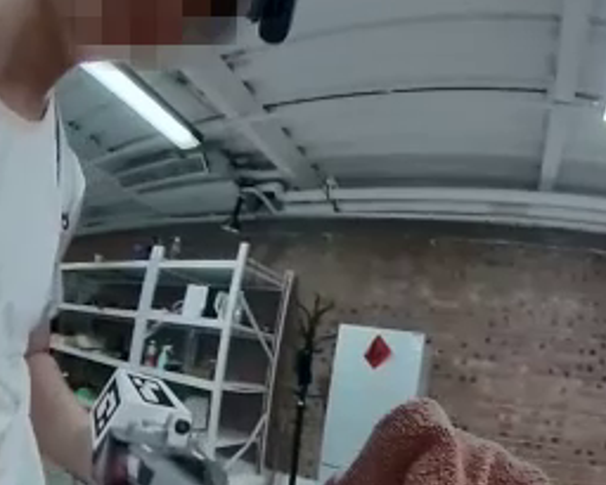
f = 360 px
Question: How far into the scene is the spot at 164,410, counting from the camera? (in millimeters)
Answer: ~373 millimeters

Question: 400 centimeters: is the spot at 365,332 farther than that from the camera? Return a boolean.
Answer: false

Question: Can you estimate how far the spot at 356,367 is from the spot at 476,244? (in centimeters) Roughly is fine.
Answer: ~134 centimeters

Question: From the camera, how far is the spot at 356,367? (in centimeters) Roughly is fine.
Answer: ~195 centimeters

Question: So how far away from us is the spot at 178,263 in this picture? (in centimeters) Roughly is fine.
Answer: ~300 centimeters

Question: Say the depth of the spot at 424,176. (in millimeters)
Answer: ~2869 millimeters

